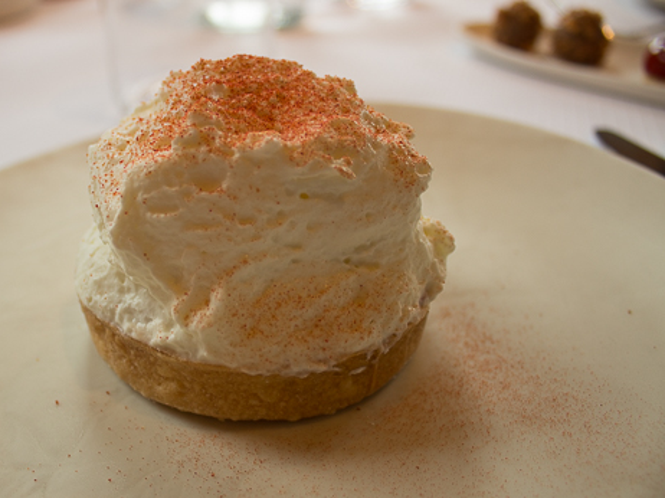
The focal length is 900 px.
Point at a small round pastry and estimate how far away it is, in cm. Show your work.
Pixel: (258, 243)
Edge pixels: (100, 140), (416, 344)
Size in the image = √((416 - 100)² + (344 - 140)²) = 376 px
Real size ≈ 8.5 cm
Distance = focal length × real size / size in the image = 900 × 8.5 / 376 = 20.3 cm
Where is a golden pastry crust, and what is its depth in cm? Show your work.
Pixel: (246, 387)
Edge pixels: (114, 370), (385, 385)
Size in the image = √((385 - 114)² + (385 - 370)²) = 271 px
Real size ≈ 6.4 cm
Distance = focal length × real size / size in the image = 900 × 6.4 / 271 = 21.3 cm
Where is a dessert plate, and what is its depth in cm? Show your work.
Pixel: (577, 75)
Edge pixels: (467, 42), (664, 84)
Size in the image = √((664 - 467)² + (84 - 42)²) = 201 px
Real size ≈ 8.3 cm
Distance = focal length × real size / size in the image = 900 × 8.3 / 201 = 37.2 cm
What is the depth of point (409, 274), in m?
0.21
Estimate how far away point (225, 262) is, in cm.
20.1
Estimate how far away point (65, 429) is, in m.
0.21
